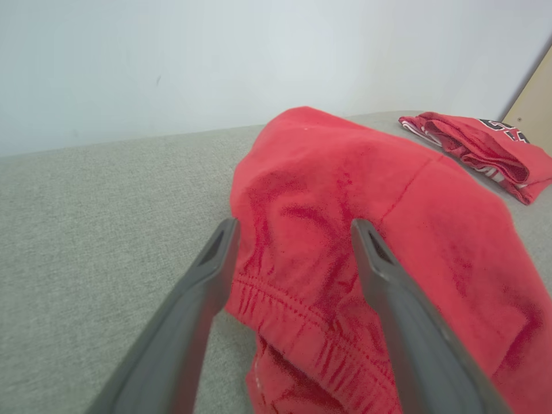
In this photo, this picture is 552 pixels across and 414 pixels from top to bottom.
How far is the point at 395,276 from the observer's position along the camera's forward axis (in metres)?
0.07

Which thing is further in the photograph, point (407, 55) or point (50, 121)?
point (407, 55)

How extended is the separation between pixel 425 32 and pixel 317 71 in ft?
1.01

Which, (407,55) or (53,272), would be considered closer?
(53,272)

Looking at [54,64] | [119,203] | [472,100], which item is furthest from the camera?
[472,100]

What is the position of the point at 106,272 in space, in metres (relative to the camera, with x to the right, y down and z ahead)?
(-0.095, 0.037, 0.157)

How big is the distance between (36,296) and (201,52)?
1.351 feet

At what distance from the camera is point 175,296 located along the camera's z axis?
0.07m

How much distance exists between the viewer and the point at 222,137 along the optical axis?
32.0cm

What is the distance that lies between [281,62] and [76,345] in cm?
51.5

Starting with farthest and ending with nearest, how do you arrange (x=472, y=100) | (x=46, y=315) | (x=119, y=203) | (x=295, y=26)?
(x=472, y=100)
(x=295, y=26)
(x=119, y=203)
(x=46, y=315)

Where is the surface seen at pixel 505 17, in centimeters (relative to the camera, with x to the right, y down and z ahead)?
(63.9, -53.1, 74.0)

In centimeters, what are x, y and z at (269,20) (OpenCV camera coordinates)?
(-0.9, -30.3, 45.9)

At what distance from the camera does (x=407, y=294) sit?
0.07 metres

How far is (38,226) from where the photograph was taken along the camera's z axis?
17.4 cm

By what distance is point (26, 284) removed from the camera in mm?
142

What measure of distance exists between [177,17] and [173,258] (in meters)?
0.38

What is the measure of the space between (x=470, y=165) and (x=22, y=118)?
57.4cm

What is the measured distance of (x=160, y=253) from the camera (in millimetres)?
173

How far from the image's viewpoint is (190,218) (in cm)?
20.3

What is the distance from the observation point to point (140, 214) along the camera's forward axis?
197 millimetres

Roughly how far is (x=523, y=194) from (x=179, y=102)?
0.49 meters

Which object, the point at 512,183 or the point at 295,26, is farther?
the point at 295,26
